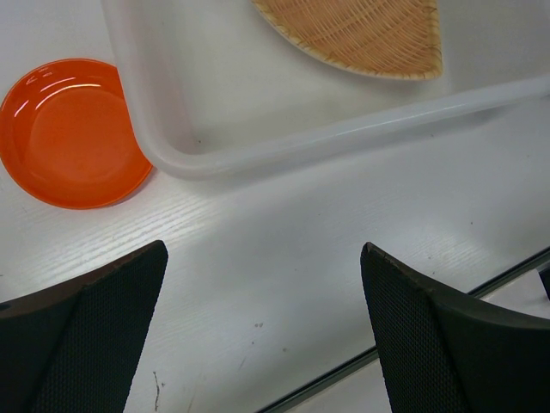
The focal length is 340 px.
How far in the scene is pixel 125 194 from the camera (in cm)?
33.5

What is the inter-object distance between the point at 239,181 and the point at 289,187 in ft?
0.18

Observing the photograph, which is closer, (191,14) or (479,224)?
(191,14)

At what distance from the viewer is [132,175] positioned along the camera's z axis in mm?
339

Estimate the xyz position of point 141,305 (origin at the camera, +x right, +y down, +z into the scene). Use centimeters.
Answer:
(-4.8, 3.4, 12.1)

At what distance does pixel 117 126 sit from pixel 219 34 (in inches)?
5.98

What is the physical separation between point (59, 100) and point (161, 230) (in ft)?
0.54

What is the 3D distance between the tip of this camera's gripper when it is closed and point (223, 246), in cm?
22.1

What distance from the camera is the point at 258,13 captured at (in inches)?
15.11

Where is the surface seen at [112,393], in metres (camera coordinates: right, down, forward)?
(-0.049, 0.055, 0.100)

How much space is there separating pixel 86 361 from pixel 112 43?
231mm

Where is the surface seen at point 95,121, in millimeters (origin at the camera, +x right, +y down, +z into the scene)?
(-183, -90, 342)

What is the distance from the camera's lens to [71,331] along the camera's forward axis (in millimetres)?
80

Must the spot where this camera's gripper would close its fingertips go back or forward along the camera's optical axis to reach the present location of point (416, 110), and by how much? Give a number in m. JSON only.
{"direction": "forward", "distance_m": 0.125}

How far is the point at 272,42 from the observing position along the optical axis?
385 mm

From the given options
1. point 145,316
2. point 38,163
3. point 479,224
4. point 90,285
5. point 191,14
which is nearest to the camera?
point 90,285

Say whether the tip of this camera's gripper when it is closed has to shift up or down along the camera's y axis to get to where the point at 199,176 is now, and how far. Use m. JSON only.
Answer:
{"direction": "up", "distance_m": 0.041}

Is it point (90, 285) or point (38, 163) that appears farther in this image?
point (38, 163)

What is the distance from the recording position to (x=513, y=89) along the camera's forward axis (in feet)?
0.95

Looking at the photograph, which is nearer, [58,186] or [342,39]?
[58,186]

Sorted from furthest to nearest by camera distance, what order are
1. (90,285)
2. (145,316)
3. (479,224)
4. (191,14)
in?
1. (479,224)
2. (191,14)
3. (145,316)
4. (90,285)

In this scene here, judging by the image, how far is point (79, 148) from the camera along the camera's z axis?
0.34 metres

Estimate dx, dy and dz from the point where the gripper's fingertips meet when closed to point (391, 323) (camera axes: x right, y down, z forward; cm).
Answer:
(4.3, 2.0, -4.2)

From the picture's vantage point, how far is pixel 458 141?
0.42 meters

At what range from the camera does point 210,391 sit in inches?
13.94

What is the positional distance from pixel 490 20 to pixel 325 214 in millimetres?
272

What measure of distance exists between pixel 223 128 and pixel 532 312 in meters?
0.44
